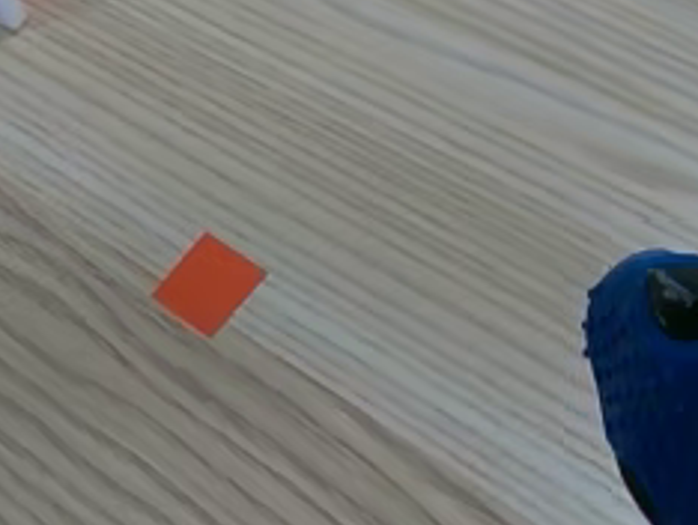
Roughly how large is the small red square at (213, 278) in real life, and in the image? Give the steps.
True size ~ 2.0 cm
Endpoints: (181, 317), (237, 251)
Apparent size = sqrt((237 - 181)**2 + (317 - 251)**2) = 87 px
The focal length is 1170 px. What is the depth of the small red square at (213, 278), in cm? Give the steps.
Distance = focal length * true size / apparent size = 1170 * 2.0 / 87 = 26.9 cm
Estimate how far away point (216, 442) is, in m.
0.256
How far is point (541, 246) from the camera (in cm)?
26.2
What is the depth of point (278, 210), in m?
0.278
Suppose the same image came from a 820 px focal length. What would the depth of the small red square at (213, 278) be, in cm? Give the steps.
Distance = focal length * true size / apparent size = 820 * 2.0 / 87 = 18.9 cm
